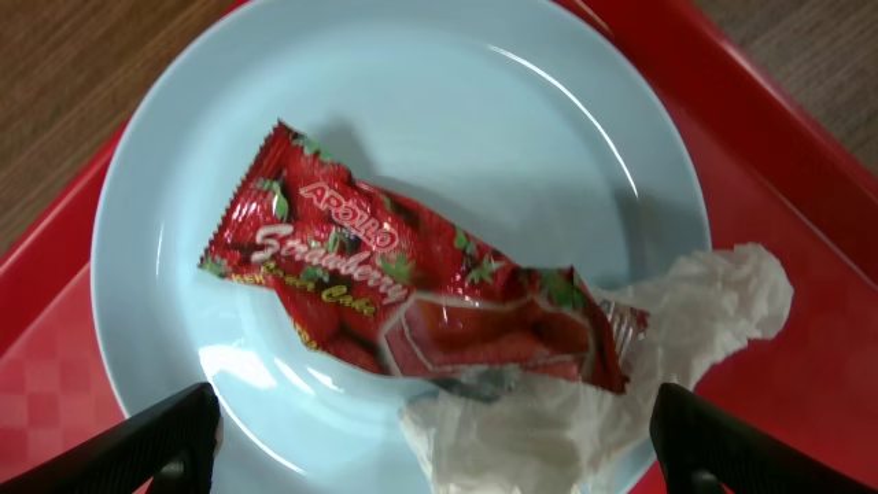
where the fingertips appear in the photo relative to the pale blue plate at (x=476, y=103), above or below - below
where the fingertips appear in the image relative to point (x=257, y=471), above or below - above
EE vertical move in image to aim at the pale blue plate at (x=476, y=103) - up
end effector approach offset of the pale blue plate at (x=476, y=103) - 7.7 cm
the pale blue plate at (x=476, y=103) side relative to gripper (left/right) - right
